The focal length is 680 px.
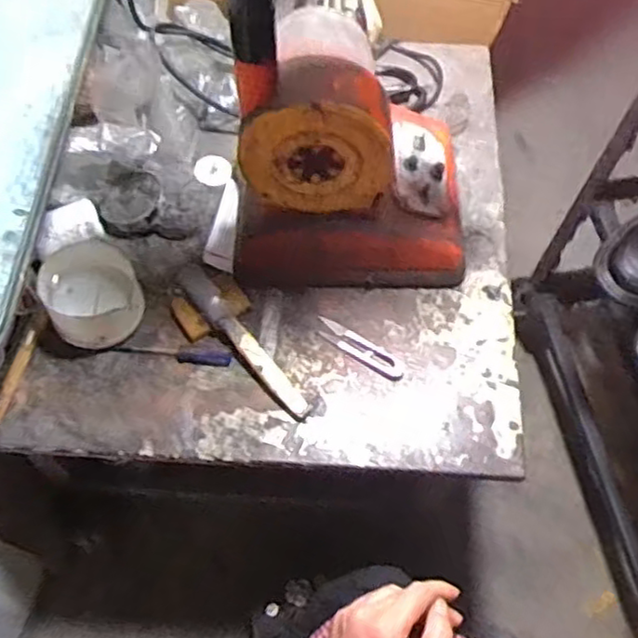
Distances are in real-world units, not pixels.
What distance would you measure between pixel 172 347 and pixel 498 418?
0.33 metres

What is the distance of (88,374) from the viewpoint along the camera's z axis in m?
0.67

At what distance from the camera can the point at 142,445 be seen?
2.089ft

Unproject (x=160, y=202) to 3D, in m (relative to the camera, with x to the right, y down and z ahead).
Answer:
(-0.172, -0.127, 0.741)

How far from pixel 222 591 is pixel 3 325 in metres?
0.59

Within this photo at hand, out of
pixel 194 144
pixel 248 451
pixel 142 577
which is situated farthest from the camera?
pixel 142 577

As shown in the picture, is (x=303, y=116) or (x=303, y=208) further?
(x=303, y=208)

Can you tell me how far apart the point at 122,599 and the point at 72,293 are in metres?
0.49

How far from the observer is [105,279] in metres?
0.69

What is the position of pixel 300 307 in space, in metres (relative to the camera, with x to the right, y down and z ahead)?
(-0.019, -0.012, 0.717)

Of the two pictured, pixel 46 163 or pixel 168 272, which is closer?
pixel 46 163

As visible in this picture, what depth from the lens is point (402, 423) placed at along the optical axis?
2.135ft

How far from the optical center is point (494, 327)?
0.70 m

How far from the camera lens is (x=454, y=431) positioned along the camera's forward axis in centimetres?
64.9

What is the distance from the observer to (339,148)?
1.888ft

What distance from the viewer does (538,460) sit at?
103.2 cm

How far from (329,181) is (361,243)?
0.10 meters

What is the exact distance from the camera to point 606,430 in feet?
3.38

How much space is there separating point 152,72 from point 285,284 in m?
0.26

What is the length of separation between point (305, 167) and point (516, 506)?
64.0cm

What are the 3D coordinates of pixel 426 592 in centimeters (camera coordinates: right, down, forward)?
(7.4, 18.9, 47.2)

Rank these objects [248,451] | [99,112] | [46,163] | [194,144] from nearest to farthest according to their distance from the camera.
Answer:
[46,163], [248,451], [99,112], [194,144]

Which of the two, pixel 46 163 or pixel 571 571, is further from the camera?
pixel 571 571
